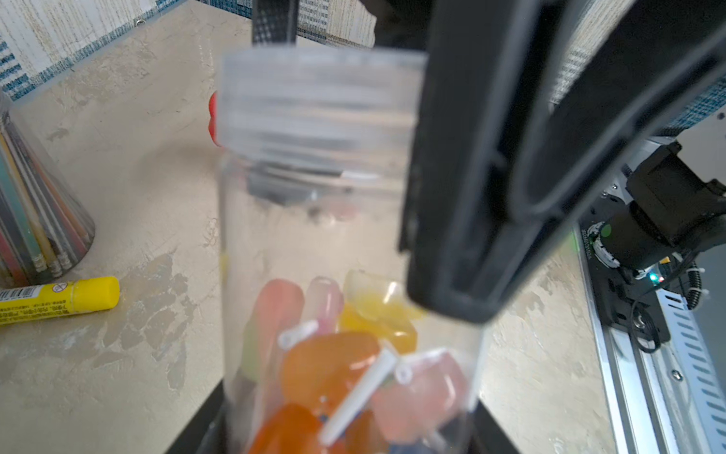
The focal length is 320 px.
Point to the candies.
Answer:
[329, 368]

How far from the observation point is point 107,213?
1.017ft

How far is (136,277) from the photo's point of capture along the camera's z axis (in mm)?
286

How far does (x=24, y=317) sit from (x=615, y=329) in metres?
0.540

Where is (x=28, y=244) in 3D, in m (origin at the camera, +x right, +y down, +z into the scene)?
(-0.251, 0.012, 0.232)

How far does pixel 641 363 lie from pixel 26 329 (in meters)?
0.555

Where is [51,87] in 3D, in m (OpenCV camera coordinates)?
(-0.393, -0.165, 0.376)

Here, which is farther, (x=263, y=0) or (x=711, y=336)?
(x=711, y=336)

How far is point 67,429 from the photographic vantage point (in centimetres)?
22.5

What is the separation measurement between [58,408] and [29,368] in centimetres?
3.9

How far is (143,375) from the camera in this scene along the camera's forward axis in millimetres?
251

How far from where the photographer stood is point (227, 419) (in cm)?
7.6

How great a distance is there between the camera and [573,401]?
0.319 m

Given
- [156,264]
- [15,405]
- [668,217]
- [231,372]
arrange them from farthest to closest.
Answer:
[668,217] > [156,264] > [15,405] > [231,372]

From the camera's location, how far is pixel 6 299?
0.232 metres

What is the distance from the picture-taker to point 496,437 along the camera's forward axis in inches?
2.82

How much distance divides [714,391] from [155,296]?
540 mm

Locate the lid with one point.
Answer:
[318,97]

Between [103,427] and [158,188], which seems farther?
[158,188]

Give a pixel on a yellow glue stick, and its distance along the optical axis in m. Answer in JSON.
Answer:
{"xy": [39, 303], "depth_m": 0.238}
